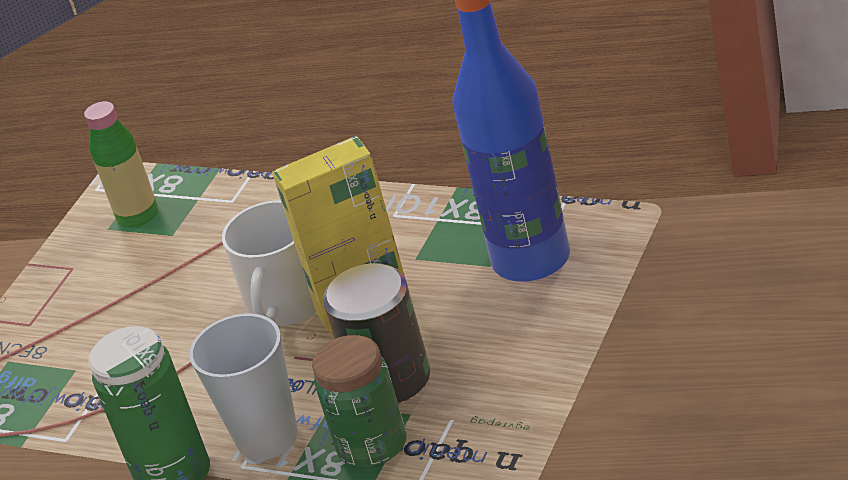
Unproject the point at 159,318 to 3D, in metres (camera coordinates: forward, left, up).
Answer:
(1.962, 0.255, -0.076)

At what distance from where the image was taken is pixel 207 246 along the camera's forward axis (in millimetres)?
2037

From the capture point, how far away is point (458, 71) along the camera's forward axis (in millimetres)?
3905

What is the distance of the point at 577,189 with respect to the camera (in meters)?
3.538

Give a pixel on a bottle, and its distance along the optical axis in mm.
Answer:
(120, 167), 2043 mm

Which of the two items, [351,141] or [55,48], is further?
[55,48]

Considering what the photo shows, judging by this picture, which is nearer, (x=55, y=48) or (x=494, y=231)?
(x=494, y=231)

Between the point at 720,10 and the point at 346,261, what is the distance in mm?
1558

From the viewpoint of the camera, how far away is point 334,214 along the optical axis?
1822 mm

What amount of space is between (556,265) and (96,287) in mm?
468

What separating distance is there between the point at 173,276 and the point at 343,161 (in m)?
0.291

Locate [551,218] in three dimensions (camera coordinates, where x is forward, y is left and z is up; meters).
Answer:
(1.861, -0.117, 0.020)

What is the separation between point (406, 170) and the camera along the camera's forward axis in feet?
12.096

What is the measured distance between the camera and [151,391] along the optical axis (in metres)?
1.682

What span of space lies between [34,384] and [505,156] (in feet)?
1.648

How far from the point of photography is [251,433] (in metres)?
1.751

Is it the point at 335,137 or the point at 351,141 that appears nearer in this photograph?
the point at 351,141

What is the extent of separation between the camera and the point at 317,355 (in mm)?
1706
